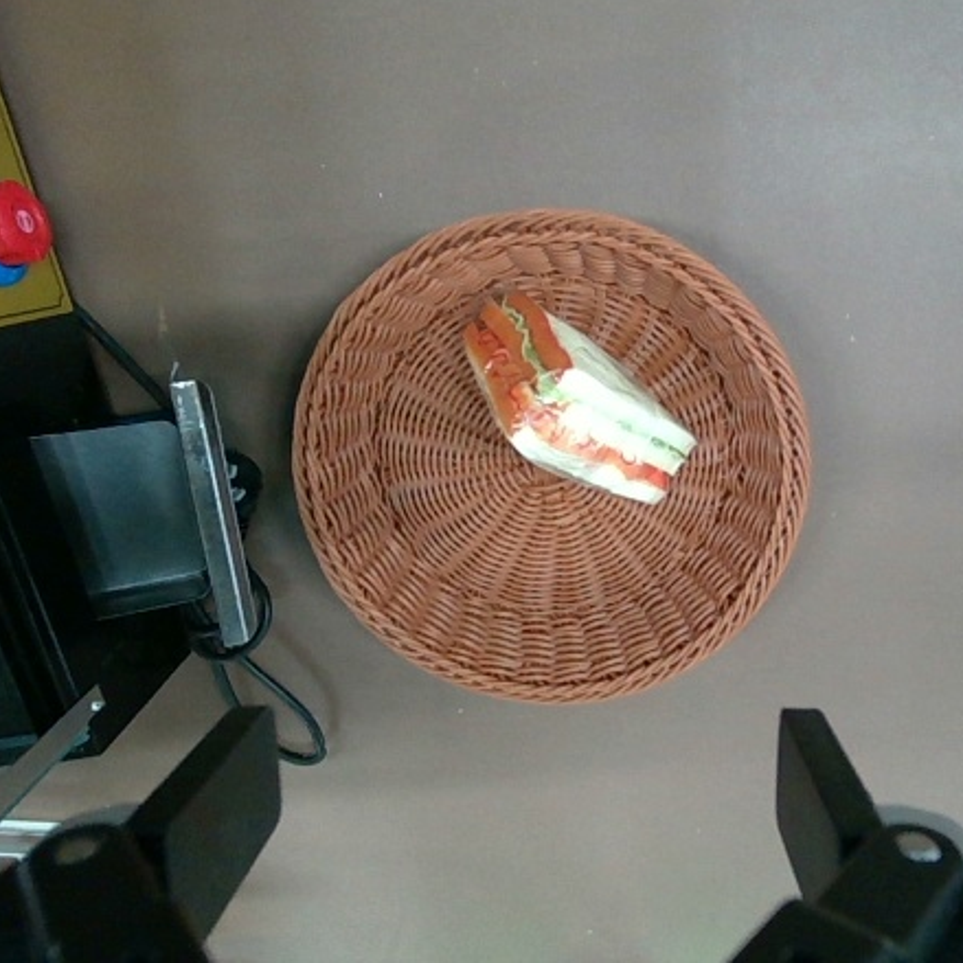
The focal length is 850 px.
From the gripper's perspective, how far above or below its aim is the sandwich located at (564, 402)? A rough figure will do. Should be 3 cm up.
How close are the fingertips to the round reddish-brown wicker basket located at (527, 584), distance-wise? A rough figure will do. My estimate: 38 cm.
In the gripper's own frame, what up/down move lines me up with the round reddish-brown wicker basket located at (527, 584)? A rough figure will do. Shift 10 cm down.
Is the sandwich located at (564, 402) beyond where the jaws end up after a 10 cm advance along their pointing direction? yes
